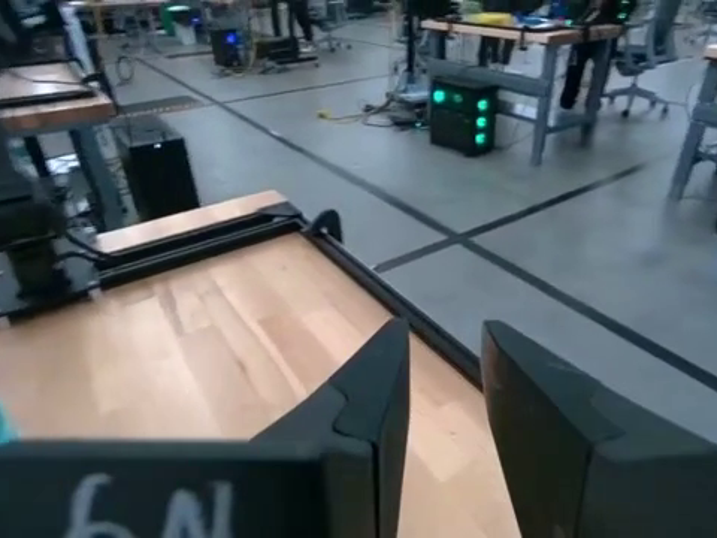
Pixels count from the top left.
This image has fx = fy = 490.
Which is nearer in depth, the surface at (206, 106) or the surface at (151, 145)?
surface at (151, 145)

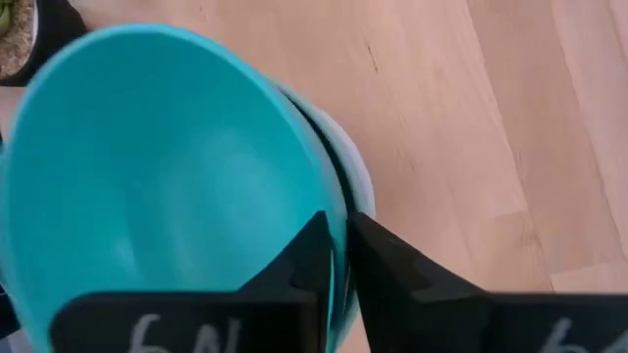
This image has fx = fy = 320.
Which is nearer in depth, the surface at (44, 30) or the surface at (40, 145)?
surface at (40, 145)

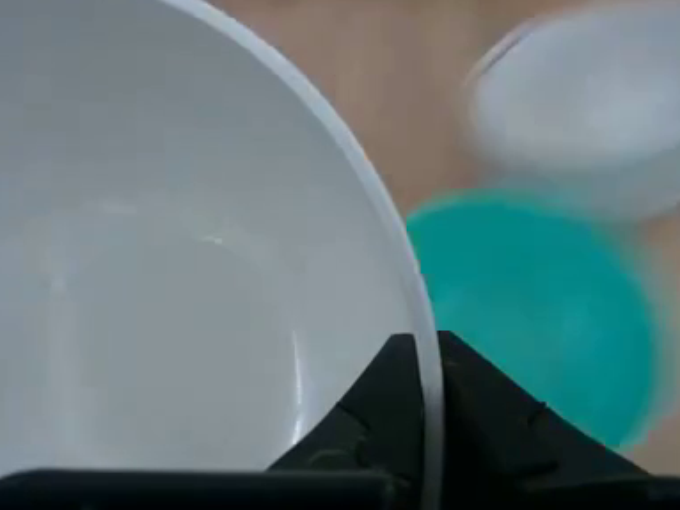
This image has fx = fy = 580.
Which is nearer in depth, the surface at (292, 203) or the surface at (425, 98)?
surface at (292, 203)

